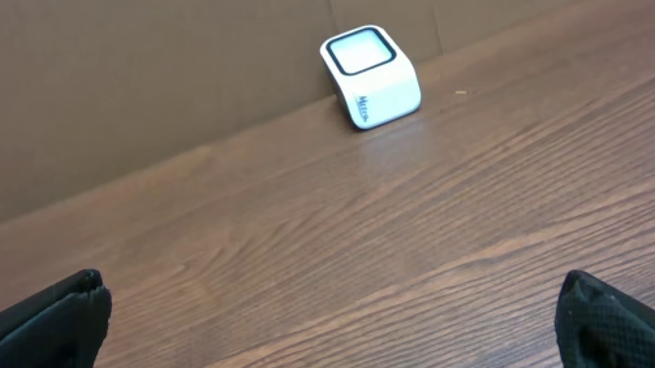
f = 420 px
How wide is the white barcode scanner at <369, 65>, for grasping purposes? about 3.7 in
